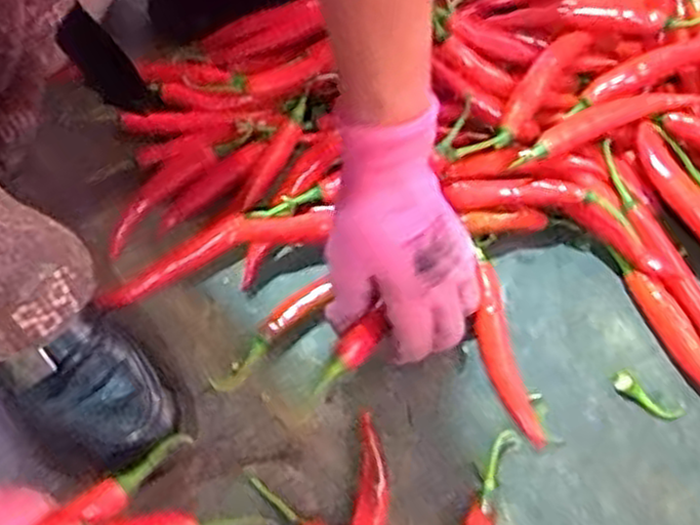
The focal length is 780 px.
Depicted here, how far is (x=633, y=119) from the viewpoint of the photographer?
1.788 ft

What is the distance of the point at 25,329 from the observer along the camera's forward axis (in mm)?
235

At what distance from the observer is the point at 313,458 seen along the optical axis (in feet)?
1.68

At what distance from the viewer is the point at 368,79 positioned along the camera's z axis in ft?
1.34

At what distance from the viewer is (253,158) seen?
0.57m

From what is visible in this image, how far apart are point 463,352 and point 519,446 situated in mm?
71

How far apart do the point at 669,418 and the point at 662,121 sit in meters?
0.20

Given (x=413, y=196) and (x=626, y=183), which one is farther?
(x=626, y=183)

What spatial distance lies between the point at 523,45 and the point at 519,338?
8.09 inches

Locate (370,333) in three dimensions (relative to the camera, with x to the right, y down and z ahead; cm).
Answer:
(1.3, 4.4, 48.8)

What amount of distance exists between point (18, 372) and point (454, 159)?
1.054 feet

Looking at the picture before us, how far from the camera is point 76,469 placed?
19.52 inches

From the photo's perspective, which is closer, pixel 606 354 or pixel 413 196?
pixel 413 196

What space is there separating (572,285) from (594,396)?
0.08 metres

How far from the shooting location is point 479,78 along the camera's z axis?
21.25 inches

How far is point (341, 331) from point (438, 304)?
0.213 feet

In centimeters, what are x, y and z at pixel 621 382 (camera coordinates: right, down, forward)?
(18.0, 8.0, 51.9)

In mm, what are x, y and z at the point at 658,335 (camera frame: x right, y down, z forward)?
(208, 49, 528)

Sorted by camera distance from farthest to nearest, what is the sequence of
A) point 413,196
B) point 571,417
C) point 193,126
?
point 193,126 → point 571,417 → point 413,196

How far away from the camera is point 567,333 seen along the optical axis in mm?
533

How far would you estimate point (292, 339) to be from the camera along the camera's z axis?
0.54 metres

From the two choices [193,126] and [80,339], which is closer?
[80,339]

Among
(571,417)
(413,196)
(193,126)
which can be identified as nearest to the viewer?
(413,196)
